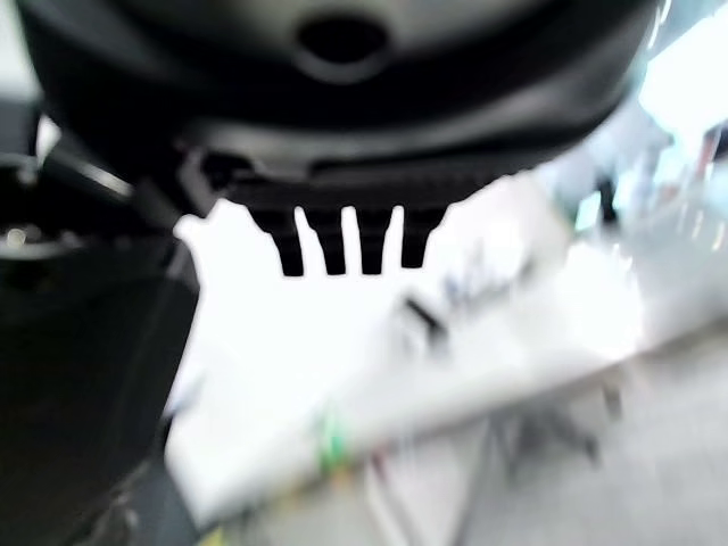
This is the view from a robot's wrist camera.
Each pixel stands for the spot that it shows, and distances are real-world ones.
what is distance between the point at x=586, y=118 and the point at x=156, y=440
About 99 mm apart.
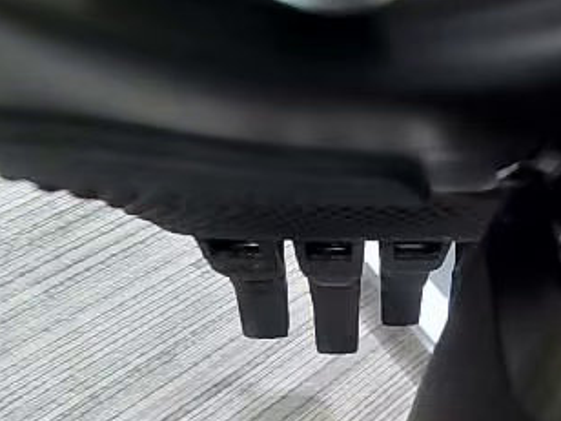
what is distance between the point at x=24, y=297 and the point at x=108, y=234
About 108 mm apart.
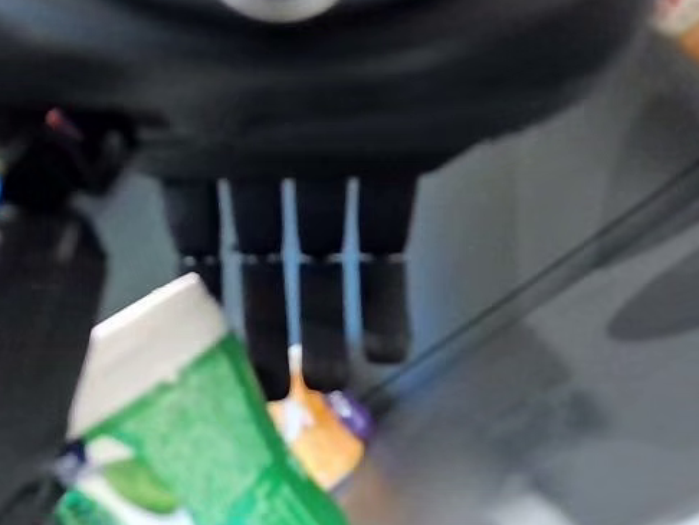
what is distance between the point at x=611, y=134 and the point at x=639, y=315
About 173 mm apart.
